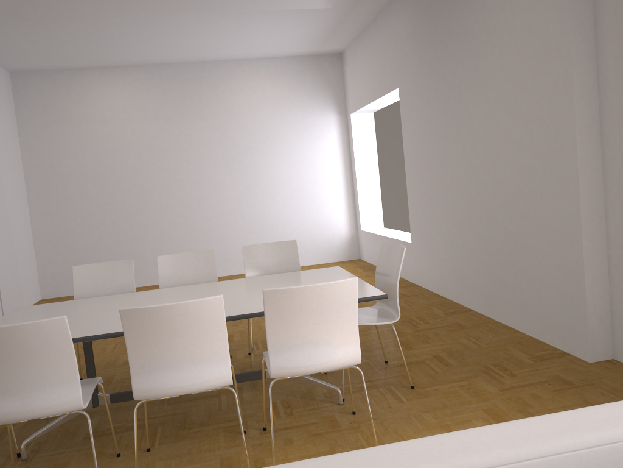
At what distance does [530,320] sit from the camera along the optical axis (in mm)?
4349

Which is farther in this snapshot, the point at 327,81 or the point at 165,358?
the point at 327,81

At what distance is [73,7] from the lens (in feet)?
17.3

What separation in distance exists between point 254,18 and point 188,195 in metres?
3.18

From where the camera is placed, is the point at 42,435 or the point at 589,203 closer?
the point at 42,435

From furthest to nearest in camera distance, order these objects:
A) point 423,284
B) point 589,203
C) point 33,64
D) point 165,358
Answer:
1. point 33,64
2. point 423,284
3. point 589,203
4. point 165,358

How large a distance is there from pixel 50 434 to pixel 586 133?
3961 millimetres

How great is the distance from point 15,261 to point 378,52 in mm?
5778

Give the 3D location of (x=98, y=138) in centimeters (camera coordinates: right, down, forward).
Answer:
(-334, -131, 845)

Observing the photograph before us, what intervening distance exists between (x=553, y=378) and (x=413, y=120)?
11.8 ft

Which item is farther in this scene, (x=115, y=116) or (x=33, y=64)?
(x=115, y=116)

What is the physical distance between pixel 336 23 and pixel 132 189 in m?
4.06

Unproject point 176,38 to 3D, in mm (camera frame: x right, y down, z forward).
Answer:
(-1825, -2477, 7274)

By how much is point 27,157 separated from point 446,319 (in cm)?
675

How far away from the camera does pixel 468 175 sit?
5118 millimetres

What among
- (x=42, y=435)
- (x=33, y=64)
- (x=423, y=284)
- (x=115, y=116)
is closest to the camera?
(x=42, y=435)

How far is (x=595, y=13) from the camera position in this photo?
3520 mm

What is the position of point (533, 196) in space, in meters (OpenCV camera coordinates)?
(1.70, -0.20, 4.11)

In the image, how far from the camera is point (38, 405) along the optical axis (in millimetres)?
2468

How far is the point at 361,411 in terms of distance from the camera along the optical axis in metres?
3.28

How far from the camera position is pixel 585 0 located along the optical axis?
3.52m

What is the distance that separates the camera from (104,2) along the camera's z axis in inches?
205

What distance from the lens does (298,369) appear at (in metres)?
2.68
